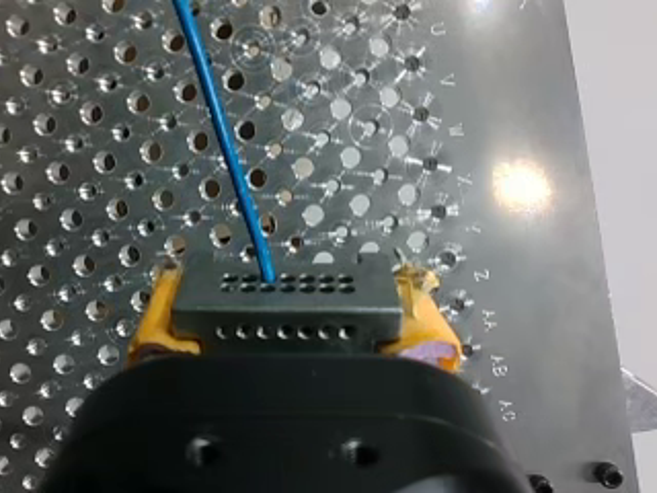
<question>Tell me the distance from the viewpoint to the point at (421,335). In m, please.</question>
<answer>0.114 metres.</answer>
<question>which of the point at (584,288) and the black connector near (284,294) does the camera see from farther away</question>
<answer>The point at (584,288).</answer>
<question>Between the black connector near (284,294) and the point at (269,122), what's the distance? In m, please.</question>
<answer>0.163 metres.</answer>
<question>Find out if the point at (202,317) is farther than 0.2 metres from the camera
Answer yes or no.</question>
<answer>No.</answer>
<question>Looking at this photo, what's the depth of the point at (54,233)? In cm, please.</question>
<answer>26.3 centimetres.</answer>
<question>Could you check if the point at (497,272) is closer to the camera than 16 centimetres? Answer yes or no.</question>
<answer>No.</answer>
